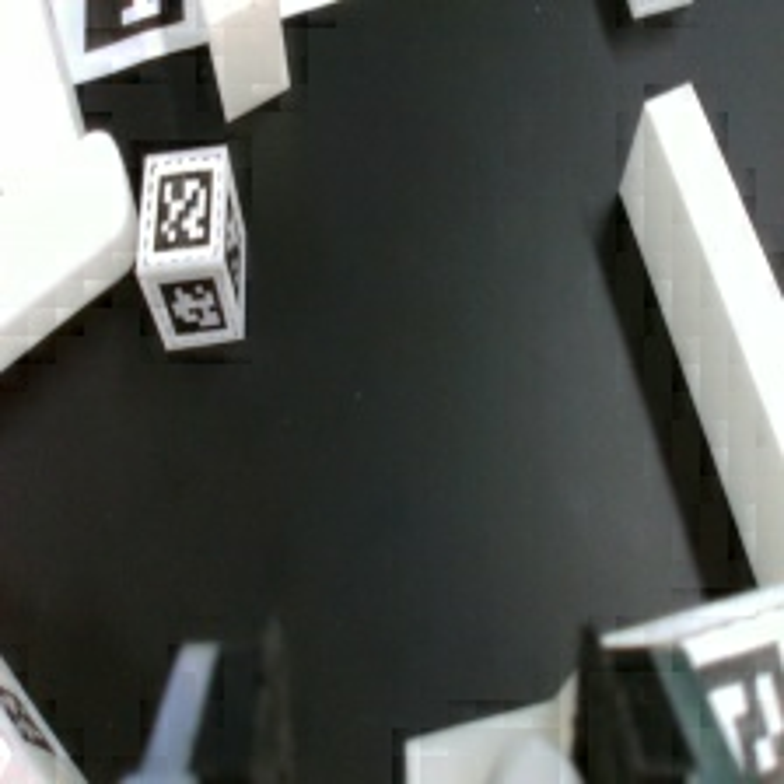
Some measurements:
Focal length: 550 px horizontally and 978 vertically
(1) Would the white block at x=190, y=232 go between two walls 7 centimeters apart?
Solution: yes
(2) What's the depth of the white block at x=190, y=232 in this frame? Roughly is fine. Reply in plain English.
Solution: In this image, the depth of the white block at x=190, y=232 is roughly 20 centimeters.
